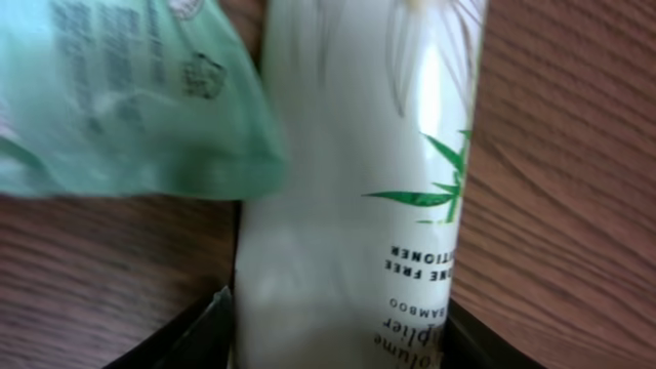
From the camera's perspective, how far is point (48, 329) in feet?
0.301

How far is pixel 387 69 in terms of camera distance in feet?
0.241

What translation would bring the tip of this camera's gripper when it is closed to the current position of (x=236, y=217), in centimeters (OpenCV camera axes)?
(-2.7, -2.4, 0.8)

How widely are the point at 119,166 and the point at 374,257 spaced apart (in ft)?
0.234

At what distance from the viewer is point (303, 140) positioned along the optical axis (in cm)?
8.5

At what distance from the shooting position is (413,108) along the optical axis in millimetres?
72

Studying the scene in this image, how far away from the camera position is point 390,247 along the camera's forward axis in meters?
0.074

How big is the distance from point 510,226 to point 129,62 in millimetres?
140

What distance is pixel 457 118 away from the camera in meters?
0.074

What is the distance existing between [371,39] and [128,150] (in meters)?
0.068

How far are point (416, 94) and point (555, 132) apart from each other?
9.3 cm

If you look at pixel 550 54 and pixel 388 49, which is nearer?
pixel 388 49

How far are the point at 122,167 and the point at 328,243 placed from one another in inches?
2.33

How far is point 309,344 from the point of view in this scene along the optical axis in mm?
83

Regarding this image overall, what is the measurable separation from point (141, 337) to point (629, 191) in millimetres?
199

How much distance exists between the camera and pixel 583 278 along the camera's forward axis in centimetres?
14.2

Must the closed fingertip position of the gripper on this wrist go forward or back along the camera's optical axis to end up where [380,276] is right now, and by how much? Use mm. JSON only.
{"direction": "back", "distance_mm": 20}

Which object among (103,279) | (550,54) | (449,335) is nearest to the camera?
(449,335)

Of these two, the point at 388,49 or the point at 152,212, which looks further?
the point at 152,212

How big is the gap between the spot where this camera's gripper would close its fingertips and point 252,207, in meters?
0.035

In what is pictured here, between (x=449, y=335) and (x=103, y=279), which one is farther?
(x=103, y=279)

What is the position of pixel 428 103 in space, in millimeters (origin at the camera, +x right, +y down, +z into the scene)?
(23, -17, 72)

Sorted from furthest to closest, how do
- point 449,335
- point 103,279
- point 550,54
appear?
point 550,54 > point 103,279 > point 449,335

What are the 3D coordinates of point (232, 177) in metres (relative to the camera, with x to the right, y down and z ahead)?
(-0.026, -0.001, 0.093)

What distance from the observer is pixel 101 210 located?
9.3cm

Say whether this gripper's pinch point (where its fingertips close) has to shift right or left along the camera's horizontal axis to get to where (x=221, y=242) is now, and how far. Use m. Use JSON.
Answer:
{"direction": "left", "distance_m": 0.031}

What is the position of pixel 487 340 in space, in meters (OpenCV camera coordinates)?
(0.032, 0.031, 0.064)
